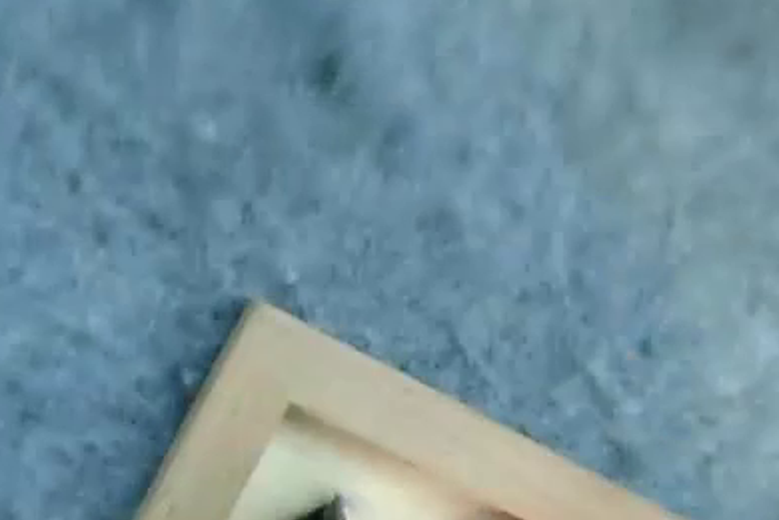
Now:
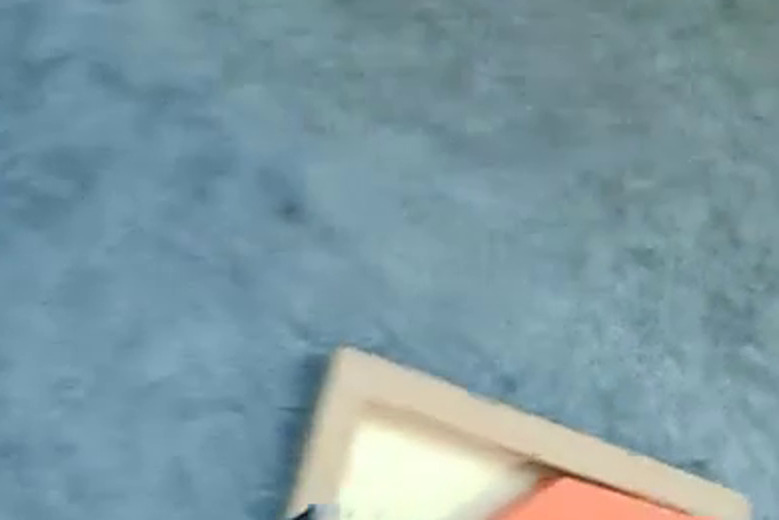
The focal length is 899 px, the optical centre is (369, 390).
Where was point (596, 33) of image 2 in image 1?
out of view
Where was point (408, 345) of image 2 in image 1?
[474, 362]
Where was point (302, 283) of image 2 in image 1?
[310, 211]
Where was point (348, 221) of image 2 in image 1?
[430, 108]
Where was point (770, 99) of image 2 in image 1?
out of view
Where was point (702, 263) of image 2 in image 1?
out of view
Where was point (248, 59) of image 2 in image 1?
out of view
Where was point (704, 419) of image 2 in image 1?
out of view
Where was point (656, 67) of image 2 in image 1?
out of view
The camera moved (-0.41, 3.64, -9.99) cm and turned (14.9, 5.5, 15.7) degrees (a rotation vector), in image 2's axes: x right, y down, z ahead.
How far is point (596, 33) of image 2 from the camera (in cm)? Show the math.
In image 1: out of view, so can't triangulate
Depth by eye ≈ 25.1 cm
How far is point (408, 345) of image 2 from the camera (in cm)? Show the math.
In image 1: (474, 362)
Lens distortion: small
Corrected for the turn = (474, 362) rotated by (-14.9, -5.5, -15.7) degrees = (410, 580)
Shift in y = 580 - 345 = 235 px
Pixels from centre = 580 - 390 = 190 px
Depth = (focal length * move down - pixels from centre * move ahead) / shift = (899 * 3.64 - 190 * (-9.99)) / 235 = (3272.36 - (-1898.1)) / 235 = 5170.46 / 235 = 22.0 cm
